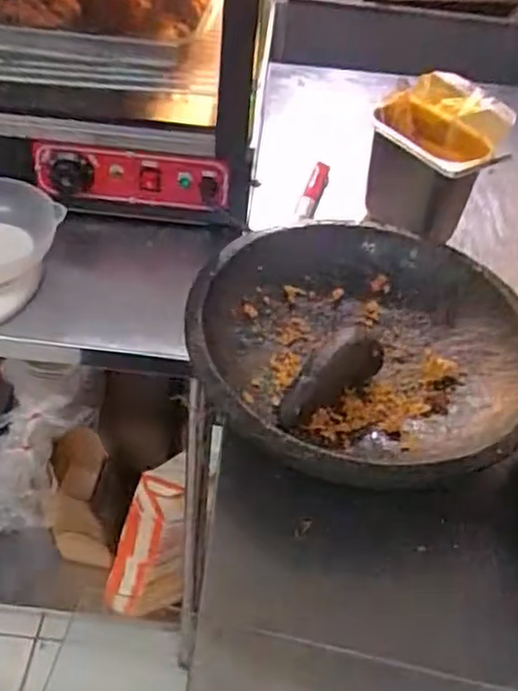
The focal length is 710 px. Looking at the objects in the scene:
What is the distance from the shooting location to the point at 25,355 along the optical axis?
766 millimetres

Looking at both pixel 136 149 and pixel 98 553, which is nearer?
pixel 136 149

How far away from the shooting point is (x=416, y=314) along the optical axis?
0.774 meters

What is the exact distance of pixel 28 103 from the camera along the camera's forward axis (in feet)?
2.786

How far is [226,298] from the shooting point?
726 mm

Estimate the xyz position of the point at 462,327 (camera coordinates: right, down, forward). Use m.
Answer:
(0.212, -0.019, 0.756)

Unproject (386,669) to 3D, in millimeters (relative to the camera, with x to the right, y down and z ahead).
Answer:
(98, 249, 554)

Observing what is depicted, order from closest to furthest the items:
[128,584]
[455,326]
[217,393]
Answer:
1. [217,393]
2. [455,326]
3. [128,584]

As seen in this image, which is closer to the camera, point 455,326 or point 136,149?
point 455,326

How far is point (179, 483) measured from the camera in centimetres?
118.3

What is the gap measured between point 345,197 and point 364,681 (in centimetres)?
94.8

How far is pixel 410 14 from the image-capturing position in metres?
1.570

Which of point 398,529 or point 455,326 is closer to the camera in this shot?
point 398,529

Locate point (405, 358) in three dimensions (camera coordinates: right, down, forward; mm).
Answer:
(150, 13, 741)

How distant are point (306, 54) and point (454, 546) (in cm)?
137.2

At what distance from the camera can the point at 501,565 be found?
616 mm

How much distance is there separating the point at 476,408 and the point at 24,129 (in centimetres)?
58.6

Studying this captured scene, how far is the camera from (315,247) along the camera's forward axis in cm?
80.1

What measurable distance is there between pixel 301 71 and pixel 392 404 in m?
0.884

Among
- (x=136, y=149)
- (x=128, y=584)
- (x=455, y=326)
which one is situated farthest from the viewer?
(x=128, y=584)

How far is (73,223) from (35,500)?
0.470 m

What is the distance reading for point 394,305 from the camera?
30.86 inches

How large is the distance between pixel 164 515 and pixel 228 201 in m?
0.543
